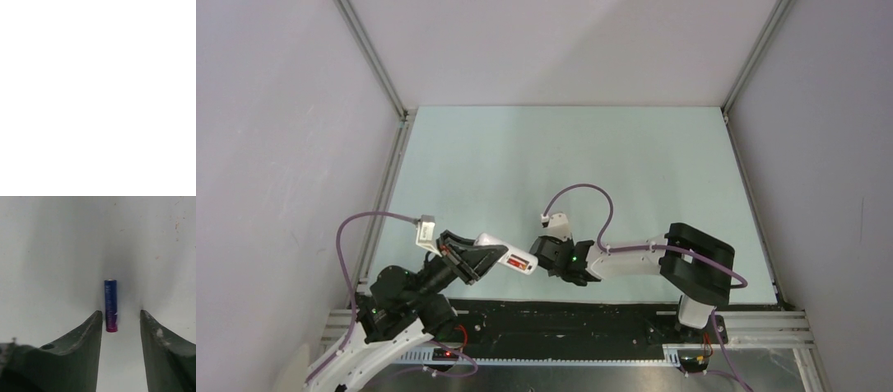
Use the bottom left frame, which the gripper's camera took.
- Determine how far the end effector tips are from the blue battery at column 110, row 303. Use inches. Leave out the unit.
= 0.5
